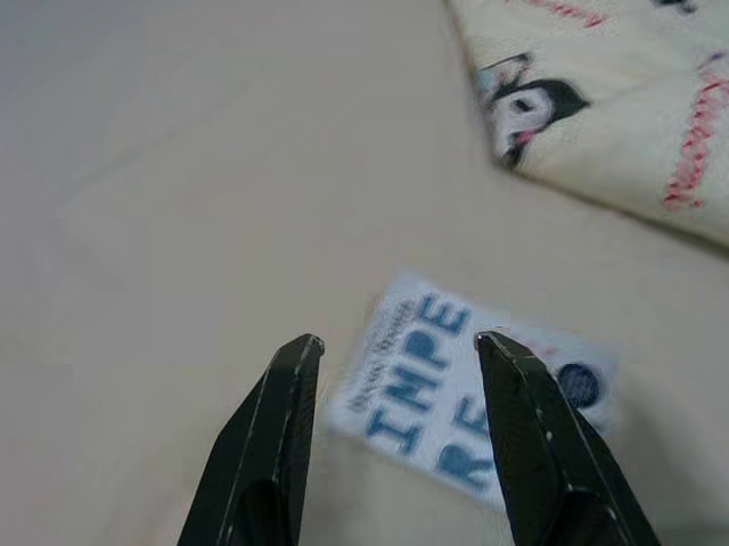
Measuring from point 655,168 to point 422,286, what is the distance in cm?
25.6

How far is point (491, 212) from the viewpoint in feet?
1.585

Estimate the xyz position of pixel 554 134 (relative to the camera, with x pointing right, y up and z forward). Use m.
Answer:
(0.193, 0.145, 0.472)

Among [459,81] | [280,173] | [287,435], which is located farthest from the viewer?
[459,81]

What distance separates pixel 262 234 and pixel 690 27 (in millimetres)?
581

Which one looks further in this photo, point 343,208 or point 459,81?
point 459,81

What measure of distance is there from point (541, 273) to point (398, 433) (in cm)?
21.1

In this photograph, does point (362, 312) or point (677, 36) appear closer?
point (362, 312)

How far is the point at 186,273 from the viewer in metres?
0.437

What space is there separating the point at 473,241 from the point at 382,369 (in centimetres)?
17.1

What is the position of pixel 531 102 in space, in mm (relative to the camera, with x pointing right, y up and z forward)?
(179, 188, 500)

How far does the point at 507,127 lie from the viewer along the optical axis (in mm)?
500

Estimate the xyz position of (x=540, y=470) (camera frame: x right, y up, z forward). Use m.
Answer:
(0.028, -0.031, 0.074)

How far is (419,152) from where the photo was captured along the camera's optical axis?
525 mm

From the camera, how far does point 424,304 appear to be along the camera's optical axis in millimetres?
387

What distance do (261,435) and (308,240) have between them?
390 mm

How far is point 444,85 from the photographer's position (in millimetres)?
588

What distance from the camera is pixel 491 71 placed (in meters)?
0.547

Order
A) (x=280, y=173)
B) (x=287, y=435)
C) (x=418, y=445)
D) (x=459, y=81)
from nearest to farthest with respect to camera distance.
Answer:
(x=287, y=435) → (x=418, y=445) → (x=280, y=173) → (x=459, y=81)

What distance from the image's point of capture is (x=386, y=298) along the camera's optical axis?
387 millimetres

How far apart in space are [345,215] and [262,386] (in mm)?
398

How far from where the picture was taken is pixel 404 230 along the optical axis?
467 mm

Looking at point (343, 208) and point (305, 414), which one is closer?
point (305, 414)
